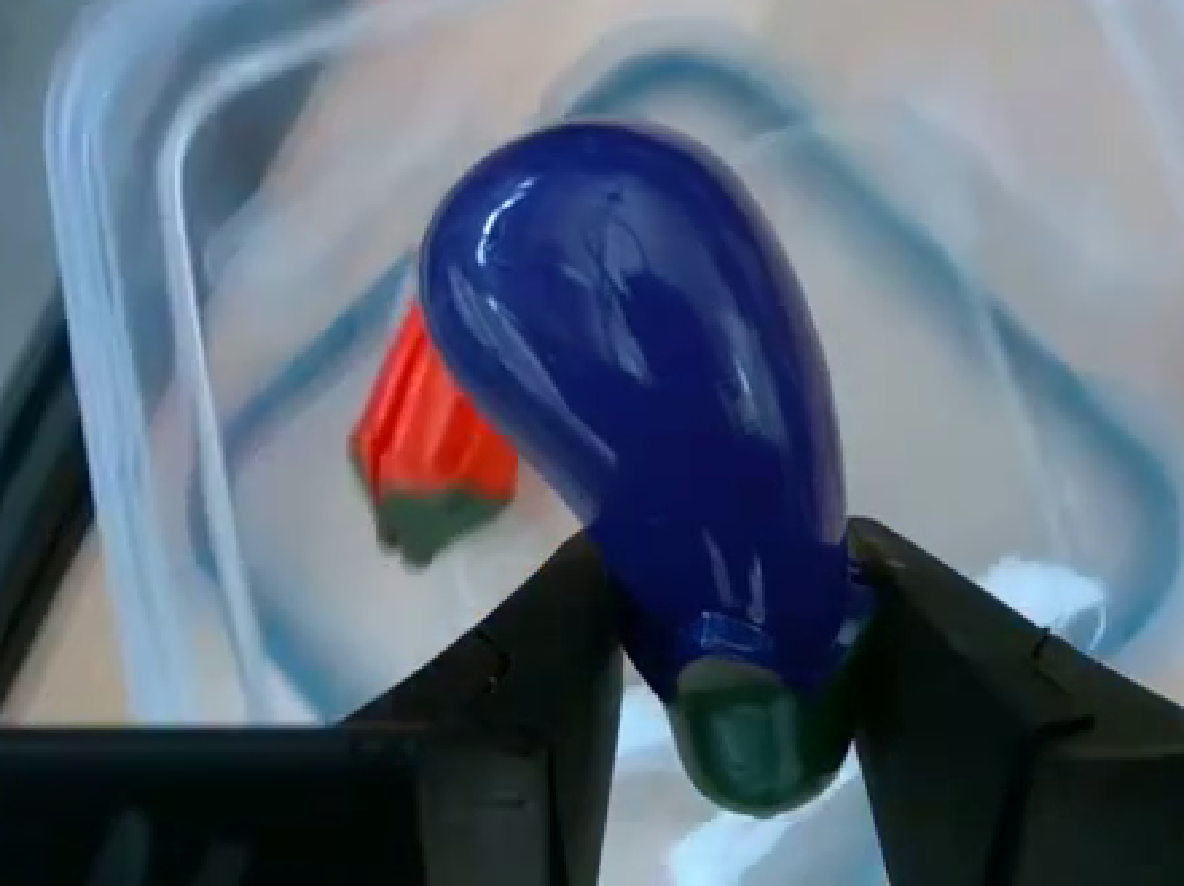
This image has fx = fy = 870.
Question: I'd like the distance from the camera to the glossy purple toy eggplant.
Answer: About 7.9 cm.

Question: Could you tell me how long the glossy purple toy eggplant is in the real world?
Answer: About 6.4 cm, I think.

Question: Could you work out the distance between the glossy purple toy eggplant at pixel 621,326 and the red pepper at pixel 436,457?
Answer: Just about 8.6 cm.

Question: Width of the glossy purple toy eggplant greater than 1 cm?
Answer: Yes

Question: distance from camera to the red pepper at pixel 436,457?
Answer: It's 15.6 cm away.

